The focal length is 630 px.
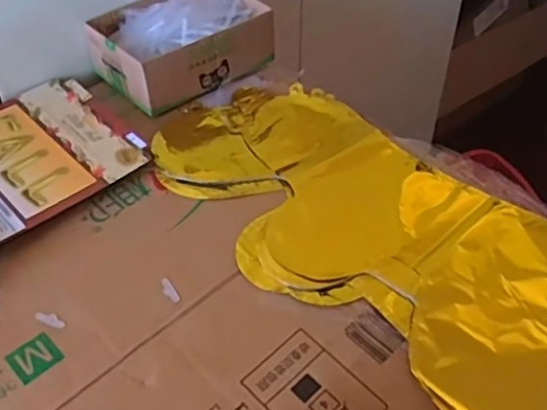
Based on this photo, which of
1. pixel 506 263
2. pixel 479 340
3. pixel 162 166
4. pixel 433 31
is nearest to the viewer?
pixel 479 340

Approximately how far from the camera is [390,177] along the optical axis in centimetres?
62.6

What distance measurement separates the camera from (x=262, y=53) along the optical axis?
75.5 centimetres

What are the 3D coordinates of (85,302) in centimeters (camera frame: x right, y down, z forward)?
(-15.5, 7.9, 53.5)

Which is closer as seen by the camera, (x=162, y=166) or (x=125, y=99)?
(x=162, y=166)

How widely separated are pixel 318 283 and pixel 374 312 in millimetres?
53

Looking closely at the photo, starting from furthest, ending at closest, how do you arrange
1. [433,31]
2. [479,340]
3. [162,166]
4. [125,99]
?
[433,31]
[125,99]
[162,166]
[479,340]

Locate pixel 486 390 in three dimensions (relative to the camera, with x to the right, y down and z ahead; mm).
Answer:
(158, 136, 473)

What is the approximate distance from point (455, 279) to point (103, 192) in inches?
13.29

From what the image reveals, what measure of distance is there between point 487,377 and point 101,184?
0.386m

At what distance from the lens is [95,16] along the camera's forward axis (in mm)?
734

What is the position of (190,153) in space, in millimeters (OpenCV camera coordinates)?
(-87, -54, 659)

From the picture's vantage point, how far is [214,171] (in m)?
0.635

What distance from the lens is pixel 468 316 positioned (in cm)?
51.6

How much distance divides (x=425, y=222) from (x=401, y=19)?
1003 mm

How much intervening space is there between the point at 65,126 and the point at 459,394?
0.467 meters

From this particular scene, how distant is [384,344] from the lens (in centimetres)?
50.3

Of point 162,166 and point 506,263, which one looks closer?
point 506,263

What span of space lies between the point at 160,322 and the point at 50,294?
0.332 ft

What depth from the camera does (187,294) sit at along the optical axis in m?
0.533

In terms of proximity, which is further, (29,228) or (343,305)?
(29,228)

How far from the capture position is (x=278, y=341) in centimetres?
50.4

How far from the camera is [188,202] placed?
0.610 meters
